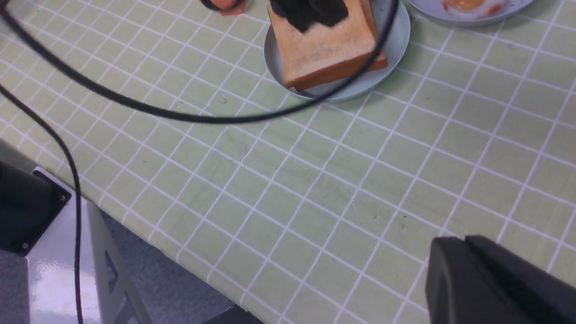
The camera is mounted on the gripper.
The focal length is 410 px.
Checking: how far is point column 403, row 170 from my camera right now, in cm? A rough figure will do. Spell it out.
Forty-five centimetres
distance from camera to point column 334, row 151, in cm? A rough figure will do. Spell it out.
Forty-eight centimetres
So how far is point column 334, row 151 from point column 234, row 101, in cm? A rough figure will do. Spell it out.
Sixteen centimetres
